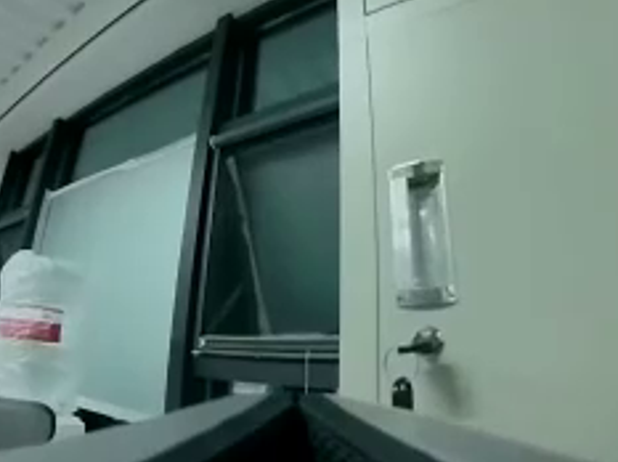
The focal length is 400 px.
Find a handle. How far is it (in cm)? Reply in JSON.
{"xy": [423, 237], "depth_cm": 27.8}
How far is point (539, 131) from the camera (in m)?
0.26
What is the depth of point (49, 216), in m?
2.46
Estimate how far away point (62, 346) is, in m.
1.06
